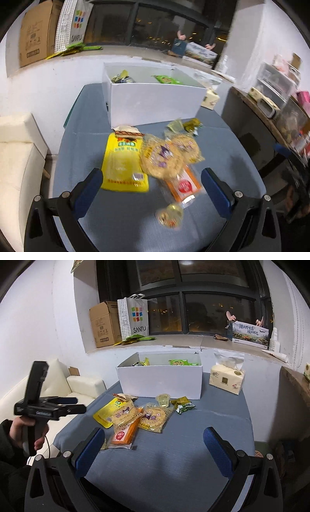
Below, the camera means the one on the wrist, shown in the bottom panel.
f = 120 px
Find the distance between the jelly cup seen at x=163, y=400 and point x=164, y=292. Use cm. 103.2 cm.
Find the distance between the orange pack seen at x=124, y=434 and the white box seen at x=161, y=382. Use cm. 19.6 cm.
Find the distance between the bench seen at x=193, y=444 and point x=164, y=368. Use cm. 22.4 cm.
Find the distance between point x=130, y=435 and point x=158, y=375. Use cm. 19.7 cm.
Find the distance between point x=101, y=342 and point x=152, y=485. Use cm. 106.2 cm.
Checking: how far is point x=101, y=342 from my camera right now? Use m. 0.903 m.
